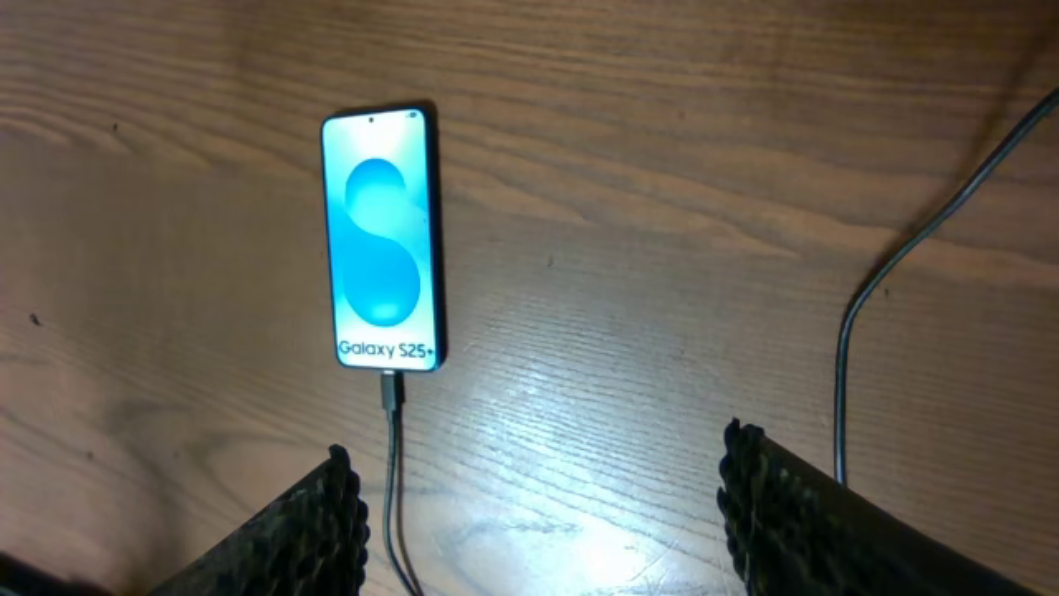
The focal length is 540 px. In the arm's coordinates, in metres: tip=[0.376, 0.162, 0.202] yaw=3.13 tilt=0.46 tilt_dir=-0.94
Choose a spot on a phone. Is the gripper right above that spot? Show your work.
Phone: pixel (376, 139)
Going straight down, the gripper lands at: (636, 336)
Gap right in the image ~ -0.151 m
Gap up in the image ~ 0.111 m
Image right, in the arm's axes = (cos(yaw), sin(yaw)) = (cos(3.13), sin(3.13)) = (-1.000, 0.012)
Image up, in the arm's axes = (-sin(yaw), cos(yaw)) = (-0.012, -1.000)
Move = gap right * image right + gap up * image up = -0.151 * (-1.000, 0.012) + 0.111 * (-0.012, -1.000) = (0.150, -0.113) m
Goal = tip + move = (0.376, 0.162) + (0.150, -0.113) = (0.526, 0.049) m
Length of the move = sqrt(0.150**2 + (-0.113)**2) = 0.188 m
Lined up (within 0.02 m)? 0.188 >= 0.02, so no
